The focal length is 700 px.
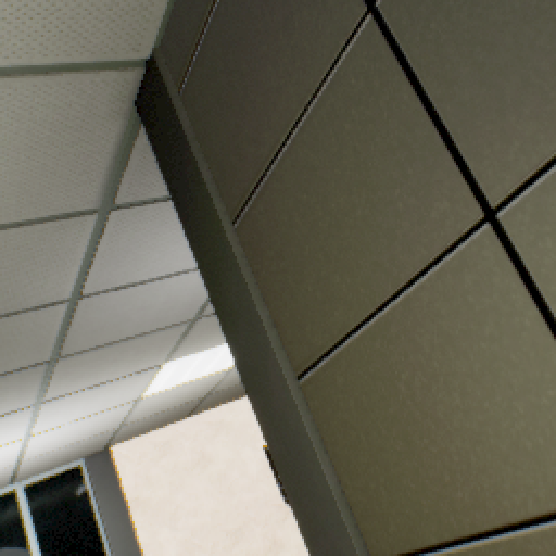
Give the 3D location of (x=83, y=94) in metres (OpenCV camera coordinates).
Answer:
(-0.65, -0.63, 2.39)

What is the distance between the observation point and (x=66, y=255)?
138 inches

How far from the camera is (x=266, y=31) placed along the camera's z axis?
1.71 metres

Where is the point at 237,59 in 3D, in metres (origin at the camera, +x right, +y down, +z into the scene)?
(-0.11, -0.61, 1.87)

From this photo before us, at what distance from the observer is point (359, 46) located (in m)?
1.41

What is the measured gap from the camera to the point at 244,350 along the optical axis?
2177 millimetres

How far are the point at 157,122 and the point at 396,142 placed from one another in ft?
4.03

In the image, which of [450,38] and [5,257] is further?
[5,257]

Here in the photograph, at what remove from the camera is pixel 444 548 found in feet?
5.16

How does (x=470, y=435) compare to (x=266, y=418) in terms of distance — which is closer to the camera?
(x=470, y=435)

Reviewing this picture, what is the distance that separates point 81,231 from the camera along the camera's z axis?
3325 mm

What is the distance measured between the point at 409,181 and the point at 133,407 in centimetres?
635

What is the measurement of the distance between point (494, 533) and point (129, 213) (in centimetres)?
238

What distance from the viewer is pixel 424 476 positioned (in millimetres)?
1572

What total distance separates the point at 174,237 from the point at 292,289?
6.62ft

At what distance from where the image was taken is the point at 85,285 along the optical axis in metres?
3.94

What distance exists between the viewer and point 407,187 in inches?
54.6

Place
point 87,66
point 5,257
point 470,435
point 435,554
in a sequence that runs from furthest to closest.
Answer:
point 5,257 > point 87,66 > point 435,554 > point 470,435

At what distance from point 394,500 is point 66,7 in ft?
5.23

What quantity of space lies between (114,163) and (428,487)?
189 centimetres

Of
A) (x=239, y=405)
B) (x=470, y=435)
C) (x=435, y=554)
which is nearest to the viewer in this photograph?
(x=470, y=435)

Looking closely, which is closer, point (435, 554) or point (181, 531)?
point (435, 554)

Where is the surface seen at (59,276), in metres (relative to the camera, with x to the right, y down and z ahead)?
(-1.09, -0.03, 3.70)
